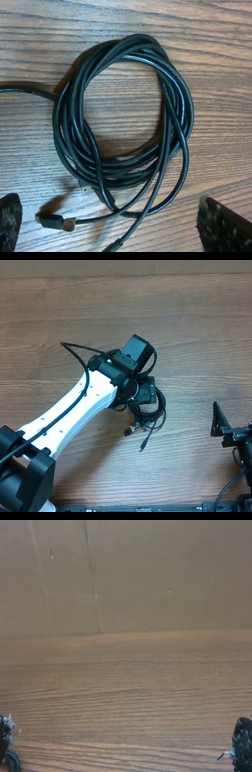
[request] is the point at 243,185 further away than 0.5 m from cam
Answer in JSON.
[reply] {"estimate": false}
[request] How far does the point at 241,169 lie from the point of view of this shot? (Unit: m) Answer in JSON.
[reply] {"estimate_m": 0.25}
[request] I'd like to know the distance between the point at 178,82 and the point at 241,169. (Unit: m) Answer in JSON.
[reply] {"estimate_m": 0.14}
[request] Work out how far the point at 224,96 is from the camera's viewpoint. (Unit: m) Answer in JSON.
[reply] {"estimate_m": 0.21}
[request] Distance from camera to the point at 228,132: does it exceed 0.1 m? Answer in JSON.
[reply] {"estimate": true}
